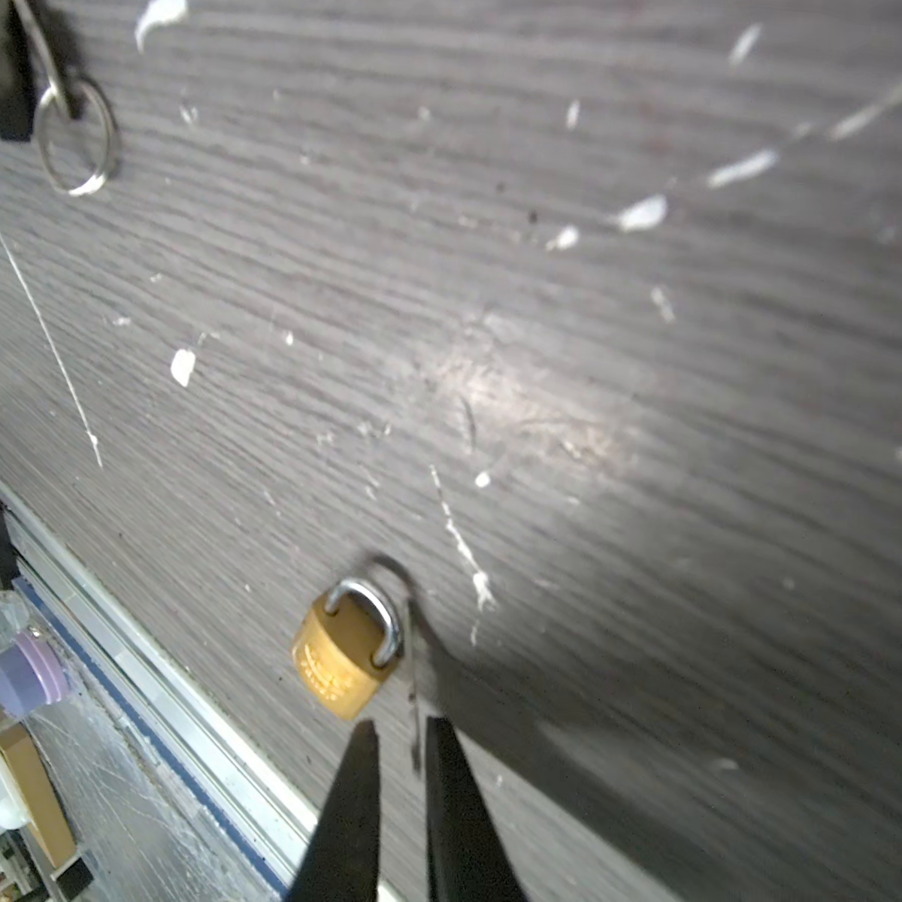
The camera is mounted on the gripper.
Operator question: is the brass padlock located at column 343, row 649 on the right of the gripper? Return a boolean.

false

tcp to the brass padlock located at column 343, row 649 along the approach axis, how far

Estimated 0.4 in.

